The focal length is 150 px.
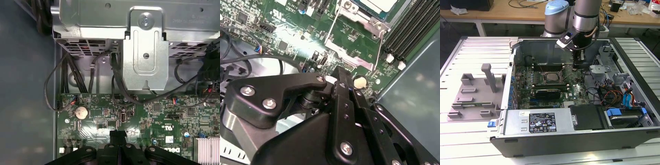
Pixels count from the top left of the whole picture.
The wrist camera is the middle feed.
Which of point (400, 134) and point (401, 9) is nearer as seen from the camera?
point (400, 134)

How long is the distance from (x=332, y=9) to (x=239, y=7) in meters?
0.116

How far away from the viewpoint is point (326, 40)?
20.2cm

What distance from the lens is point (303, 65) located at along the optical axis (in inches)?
8.74

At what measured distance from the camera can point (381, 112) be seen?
11.3 cm

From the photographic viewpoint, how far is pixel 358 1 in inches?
6.81

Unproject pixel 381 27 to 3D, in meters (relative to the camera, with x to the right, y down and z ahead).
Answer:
(0.064, -0.068, 0.185)

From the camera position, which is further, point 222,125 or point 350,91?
point 350,91

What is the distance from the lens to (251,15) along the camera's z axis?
0.190 m

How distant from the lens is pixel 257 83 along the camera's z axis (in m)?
0.077

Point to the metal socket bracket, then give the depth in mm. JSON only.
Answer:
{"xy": [351, 59], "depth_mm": 214}

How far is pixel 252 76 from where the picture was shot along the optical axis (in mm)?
252

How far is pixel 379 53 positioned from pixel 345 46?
49 mm

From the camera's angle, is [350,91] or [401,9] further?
[401,9]

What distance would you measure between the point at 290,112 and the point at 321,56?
0.418ft

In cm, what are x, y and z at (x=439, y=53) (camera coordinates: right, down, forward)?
(12.8, -3.4, 17.3)

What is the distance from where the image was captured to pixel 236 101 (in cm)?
6.4

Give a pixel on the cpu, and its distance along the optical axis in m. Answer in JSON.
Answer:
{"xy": [376, 0], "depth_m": 0.170}
